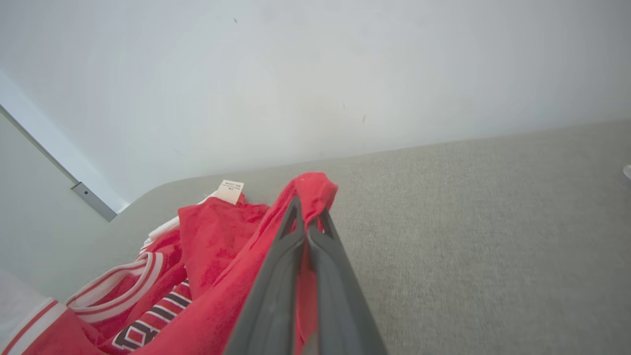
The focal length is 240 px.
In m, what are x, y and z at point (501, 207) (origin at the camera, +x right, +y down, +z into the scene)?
(0.165, 0.010, 0.212)

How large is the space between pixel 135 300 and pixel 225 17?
19.98 inches

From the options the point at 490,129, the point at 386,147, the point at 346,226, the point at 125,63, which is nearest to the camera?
the point at 346,226

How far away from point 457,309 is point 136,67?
2.696 ft

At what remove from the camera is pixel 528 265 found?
6.57 inches

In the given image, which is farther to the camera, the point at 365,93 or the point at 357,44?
the point at 365,93

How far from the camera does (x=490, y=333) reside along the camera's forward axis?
5.74 inches

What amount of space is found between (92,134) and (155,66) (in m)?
0.501

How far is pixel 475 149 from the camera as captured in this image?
11.76 inches

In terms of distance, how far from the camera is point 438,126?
17.91 inches

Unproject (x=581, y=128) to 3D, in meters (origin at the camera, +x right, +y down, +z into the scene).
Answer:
(0.316, -0.081, 0.273)

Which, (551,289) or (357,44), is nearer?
(551,289)

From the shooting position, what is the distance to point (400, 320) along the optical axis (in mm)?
171

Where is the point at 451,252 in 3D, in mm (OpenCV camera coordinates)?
(110, 46, 196)

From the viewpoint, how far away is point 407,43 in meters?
0.392

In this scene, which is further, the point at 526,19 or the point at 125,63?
the point at 125,63

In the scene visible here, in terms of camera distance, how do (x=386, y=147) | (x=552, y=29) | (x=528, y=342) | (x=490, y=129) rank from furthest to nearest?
(x=386, y=147), (x=490, y=129), (x=552, y=29), (x=528, y=342)

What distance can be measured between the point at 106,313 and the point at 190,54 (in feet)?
1.747

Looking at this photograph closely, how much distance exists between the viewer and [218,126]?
630mm

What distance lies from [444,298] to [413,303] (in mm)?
22

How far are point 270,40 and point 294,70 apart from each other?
0.069 m

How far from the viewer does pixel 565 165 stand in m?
0.224

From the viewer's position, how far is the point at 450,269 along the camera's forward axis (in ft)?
0.609
